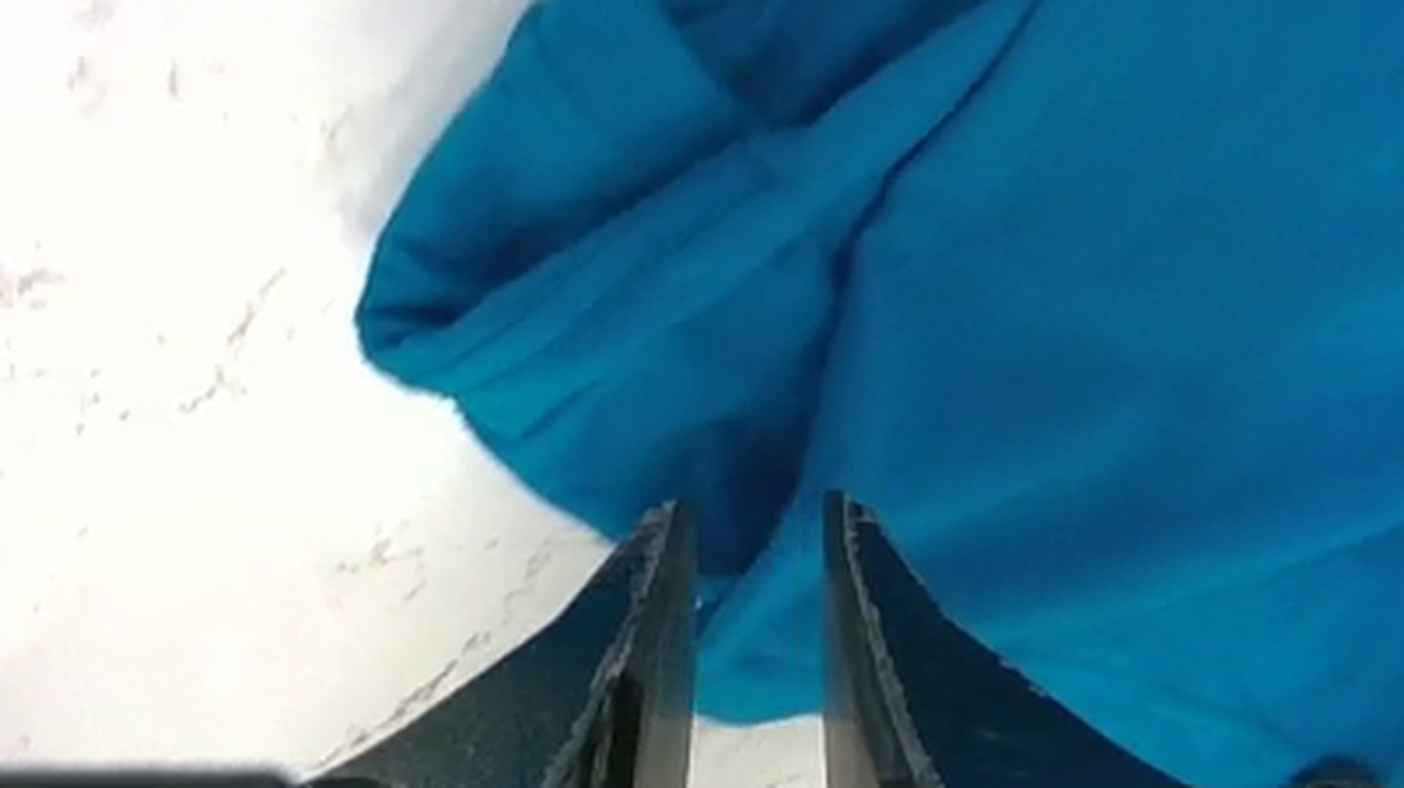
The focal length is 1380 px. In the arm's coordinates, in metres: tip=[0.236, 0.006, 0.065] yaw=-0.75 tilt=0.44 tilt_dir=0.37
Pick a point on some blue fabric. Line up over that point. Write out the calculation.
Blue fabric: pixel (1262, 169)
Where the gripper would land: (675, 324)
Gap right in the image ≈ 0.088 m
Gap up in the image ≈ 0.017 m
Image right, in the arm's axes = (cos(yaw), sin(yaw)) = (cos(-0.75), sin(-0.75)) = (0.732, -0.682)
Image up, in the arm's axes = (-sin(yaw), cos(yaw)) = (0.682, 0.732)
Move = gap right × image right + gap up × image up = 0.088 × (0.732, -0.682) + 0.017 × (0.682, 0.732) = (0.076, -0.048) m
New position = tip + move = (0.236, 0.006) + (0.076, -0.048) = (0.312, -0.042) m
Distance to move = √(0.076² + (-0.048)²) = 0.090 m
Lined up before the move (within 0.02 m)? 0.090 ≥ 0.02, so no
